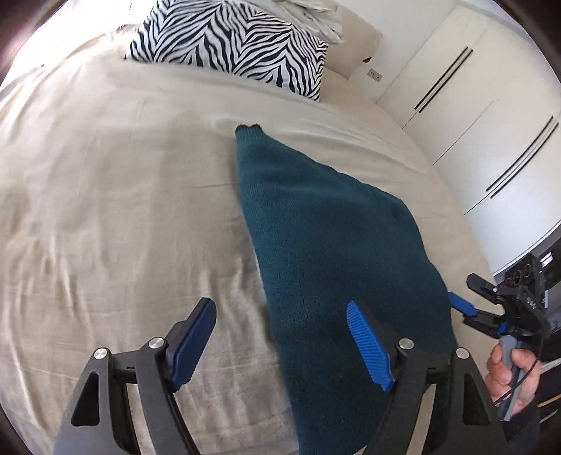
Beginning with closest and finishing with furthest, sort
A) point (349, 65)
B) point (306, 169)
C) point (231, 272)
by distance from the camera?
point (231, 272)
point (306, 169)
point (349, 65)

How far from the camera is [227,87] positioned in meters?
0.332

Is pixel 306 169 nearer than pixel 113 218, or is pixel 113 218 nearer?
pixel 113 218

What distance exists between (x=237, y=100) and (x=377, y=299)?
36.3 centimetres

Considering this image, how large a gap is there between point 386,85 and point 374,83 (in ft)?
0.501

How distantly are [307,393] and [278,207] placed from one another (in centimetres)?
14.5

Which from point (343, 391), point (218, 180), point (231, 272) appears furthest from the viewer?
point (218, 180)

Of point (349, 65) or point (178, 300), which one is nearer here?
point (178, 300)

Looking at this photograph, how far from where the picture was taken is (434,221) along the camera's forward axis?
415mm

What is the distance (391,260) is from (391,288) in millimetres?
34

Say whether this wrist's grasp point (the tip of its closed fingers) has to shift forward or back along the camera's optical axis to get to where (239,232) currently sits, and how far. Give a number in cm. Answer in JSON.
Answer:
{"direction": "forward", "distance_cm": 4.7}

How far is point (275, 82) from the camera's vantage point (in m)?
0.459

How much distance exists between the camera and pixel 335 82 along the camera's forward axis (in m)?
0.849

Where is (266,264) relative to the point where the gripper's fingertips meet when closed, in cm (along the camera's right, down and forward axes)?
(-1.0, -1.7, 2.6)

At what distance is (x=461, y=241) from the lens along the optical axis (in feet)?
1.532

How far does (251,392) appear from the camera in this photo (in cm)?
11.2

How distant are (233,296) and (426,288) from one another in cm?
20.5

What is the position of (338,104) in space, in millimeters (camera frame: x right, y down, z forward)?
(193, -447, 586)

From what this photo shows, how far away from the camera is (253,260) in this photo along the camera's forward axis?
17.0 cm

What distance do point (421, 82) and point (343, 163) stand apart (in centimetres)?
194.5

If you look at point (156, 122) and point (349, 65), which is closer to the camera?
point (156, 122)

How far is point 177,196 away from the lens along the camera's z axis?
167 millimetres

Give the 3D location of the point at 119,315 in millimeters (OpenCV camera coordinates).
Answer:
(-99, 47, 100)

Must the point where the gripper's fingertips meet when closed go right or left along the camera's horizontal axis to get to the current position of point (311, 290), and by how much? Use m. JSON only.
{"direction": "right", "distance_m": 0.023}

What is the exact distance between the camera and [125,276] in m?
0.114

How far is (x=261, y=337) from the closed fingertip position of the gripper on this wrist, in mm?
36

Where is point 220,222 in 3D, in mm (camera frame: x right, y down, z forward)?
(-50, -15, 174)
